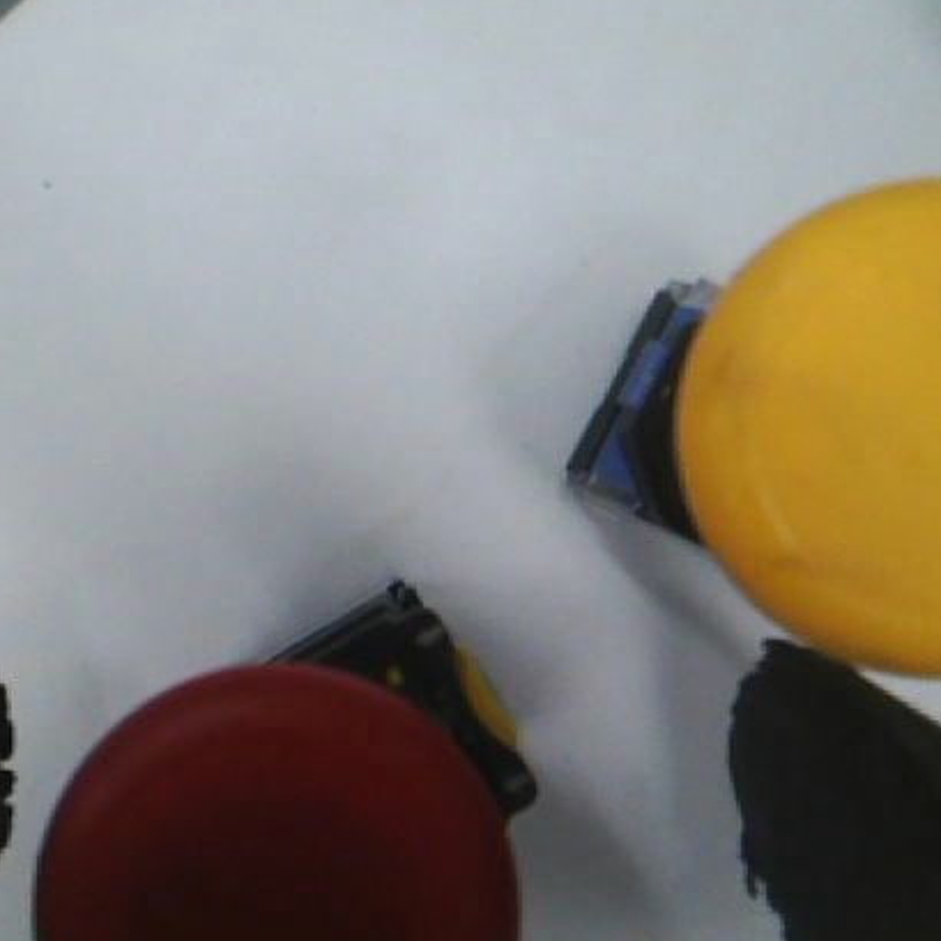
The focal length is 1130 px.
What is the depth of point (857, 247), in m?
0.09
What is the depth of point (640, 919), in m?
0.16
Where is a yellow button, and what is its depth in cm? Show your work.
Position in the image: (891, 415)
Edges: (890, 185), (890, 668)
Size in the image = 668 - 185 = 483 px
True size ≈ 3.7 cm
Distance from the camera = focal length × true size / size in the image = 1130 × 3.7 / 483 = 8.7 cm
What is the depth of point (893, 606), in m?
0.09
